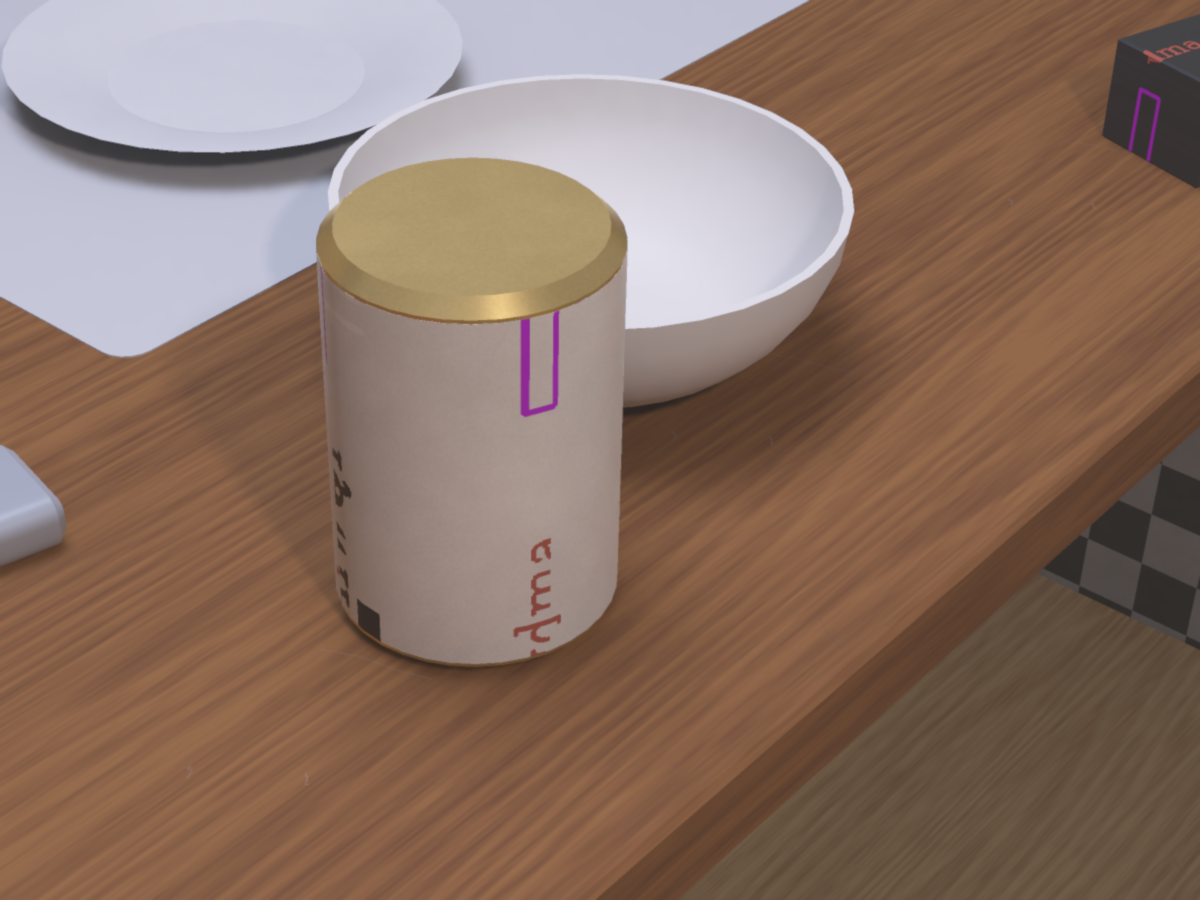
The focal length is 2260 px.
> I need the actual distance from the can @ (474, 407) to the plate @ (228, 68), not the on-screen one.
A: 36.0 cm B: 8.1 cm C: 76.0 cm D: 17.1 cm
A: 36.0 cm
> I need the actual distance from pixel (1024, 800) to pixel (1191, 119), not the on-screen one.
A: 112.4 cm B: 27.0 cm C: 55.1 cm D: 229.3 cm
A: 112.4 cm
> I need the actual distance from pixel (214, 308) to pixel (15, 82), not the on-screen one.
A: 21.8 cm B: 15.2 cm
B: 15.2 cm
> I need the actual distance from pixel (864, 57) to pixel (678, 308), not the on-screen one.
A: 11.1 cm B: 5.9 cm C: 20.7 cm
C: 20.7 cm
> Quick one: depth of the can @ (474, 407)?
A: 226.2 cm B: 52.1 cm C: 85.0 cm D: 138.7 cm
B: 52.1 cm
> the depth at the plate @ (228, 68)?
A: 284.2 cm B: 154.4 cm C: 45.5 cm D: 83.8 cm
D: 83.8 cm
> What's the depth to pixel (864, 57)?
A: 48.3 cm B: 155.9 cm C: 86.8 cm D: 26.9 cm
C: 86.8 cm
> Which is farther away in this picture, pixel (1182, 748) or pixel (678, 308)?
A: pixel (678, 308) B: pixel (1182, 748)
B: pixel (1182, 748)
